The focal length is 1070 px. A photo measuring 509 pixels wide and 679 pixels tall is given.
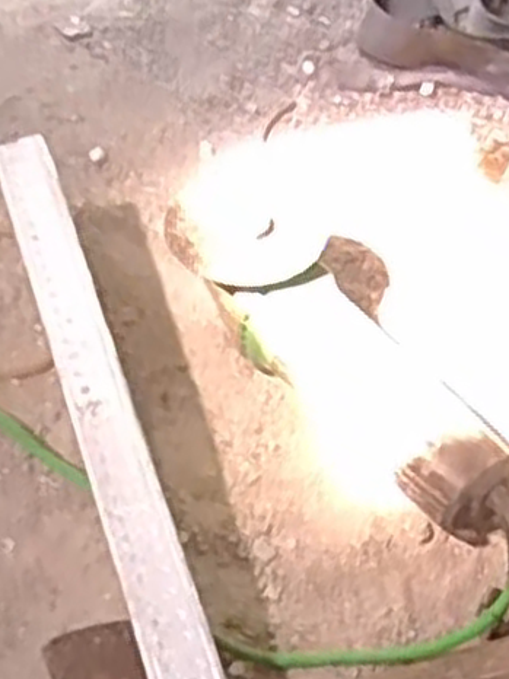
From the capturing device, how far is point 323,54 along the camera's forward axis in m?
0.905

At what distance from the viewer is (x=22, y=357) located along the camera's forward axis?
2.229 ft

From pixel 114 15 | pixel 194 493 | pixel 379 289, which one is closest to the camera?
pixel 194 493

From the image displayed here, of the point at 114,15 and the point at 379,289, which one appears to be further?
the point at 114,15

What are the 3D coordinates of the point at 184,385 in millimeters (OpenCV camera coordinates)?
(-45, 30, 682)

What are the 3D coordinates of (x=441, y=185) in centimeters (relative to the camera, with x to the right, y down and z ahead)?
(14.0, -11.5, 80.3)

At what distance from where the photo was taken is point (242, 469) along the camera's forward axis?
64.4 cm

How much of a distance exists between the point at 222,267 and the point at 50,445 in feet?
0.497

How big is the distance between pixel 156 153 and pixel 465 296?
0.867ft

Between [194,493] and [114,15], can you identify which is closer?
[194,493]

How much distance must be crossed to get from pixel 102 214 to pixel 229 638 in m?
0.343

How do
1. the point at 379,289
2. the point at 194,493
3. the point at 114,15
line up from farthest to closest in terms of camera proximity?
the point at 114,15 → the point at 379,289 → the point at 194,493

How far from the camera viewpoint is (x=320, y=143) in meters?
0.826

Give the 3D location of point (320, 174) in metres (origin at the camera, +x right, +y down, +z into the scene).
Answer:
(0.049, -0.124, 0.804)

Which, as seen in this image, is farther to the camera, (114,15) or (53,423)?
(114,15)

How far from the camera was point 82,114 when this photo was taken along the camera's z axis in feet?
2.762

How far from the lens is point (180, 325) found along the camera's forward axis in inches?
28.10

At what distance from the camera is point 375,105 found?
0.866 metres

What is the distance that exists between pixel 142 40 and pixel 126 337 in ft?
1.062

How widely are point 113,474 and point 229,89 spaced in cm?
40.9

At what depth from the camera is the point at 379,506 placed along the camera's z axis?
24.55 inches

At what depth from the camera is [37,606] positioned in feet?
1.903

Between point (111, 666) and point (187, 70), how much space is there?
0.520 meters
